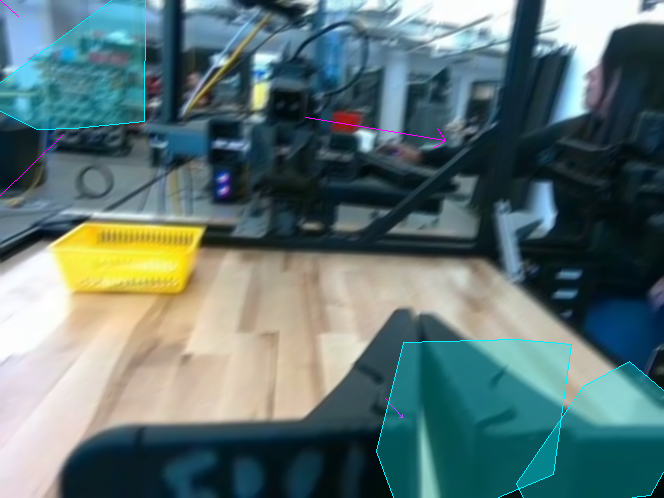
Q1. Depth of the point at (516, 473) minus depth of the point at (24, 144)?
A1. -3.12 metres

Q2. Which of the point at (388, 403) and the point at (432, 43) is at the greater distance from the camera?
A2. The point at (432, 43)

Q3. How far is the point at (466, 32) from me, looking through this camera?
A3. 2.71 metres

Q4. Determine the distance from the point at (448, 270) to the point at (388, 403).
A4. 0.45 metres

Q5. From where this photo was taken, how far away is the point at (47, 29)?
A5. 3.31 metres

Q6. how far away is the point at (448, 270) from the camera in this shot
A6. 0.50 metres

